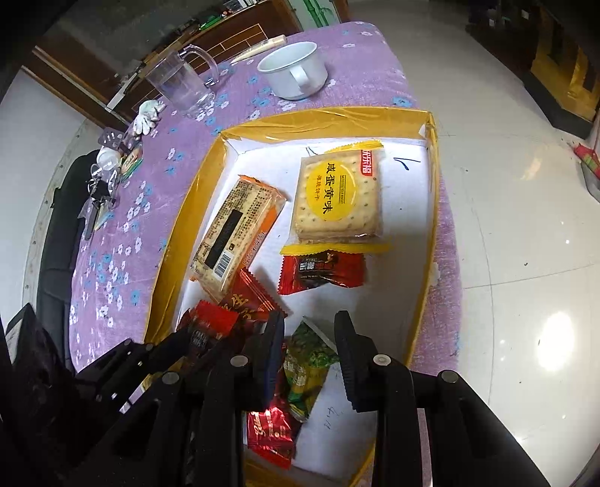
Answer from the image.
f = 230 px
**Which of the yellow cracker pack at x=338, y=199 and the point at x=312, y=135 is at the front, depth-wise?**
The yellow cracker pack at x=338, y=199

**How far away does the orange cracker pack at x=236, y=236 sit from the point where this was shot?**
199 millimeters

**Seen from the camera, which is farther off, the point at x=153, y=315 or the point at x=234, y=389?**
The point at x=153, y=315

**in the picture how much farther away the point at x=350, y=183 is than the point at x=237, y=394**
103 millimeters

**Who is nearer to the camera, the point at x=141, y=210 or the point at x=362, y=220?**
The point at x=362, y=220

